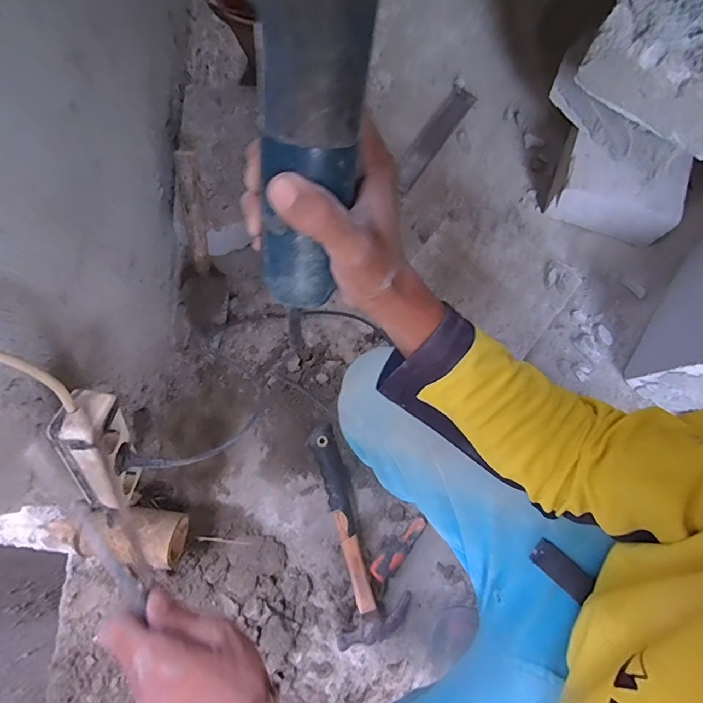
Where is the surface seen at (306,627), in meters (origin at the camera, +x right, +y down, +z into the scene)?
(-0.070, 0.436, 0.687)

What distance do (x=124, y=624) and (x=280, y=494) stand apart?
1.425ft

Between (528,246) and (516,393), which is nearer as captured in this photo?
(516,393)

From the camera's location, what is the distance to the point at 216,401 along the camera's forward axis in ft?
2.515

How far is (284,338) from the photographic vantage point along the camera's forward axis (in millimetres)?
785

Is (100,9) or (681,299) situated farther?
(681,299)

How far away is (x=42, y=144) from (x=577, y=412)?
60.2 centimetres

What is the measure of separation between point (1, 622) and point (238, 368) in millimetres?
906

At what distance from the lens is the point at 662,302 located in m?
0.769

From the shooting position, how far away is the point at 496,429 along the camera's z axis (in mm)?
331

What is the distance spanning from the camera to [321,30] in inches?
7.11

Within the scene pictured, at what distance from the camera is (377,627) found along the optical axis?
0.671 m

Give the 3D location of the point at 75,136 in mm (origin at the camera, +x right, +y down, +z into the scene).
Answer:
(-341, -266, 537)

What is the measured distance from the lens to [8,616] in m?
1.062

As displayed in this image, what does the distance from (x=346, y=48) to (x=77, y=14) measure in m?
0.598

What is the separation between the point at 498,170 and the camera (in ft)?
2.836

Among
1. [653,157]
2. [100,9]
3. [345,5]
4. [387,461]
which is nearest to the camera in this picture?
[345,5]

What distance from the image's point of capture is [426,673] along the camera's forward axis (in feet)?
2.217

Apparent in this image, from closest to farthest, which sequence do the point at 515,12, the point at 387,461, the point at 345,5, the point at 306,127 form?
the point at 345,5 < the point at 306,127 < the point at 387,461 < the point at 515,12

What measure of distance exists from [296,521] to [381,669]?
260 mm

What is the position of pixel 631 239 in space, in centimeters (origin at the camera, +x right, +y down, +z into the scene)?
(51.9, -20.9, 80.7)

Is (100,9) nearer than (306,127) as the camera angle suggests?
No

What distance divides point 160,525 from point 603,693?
55.9 centimetres
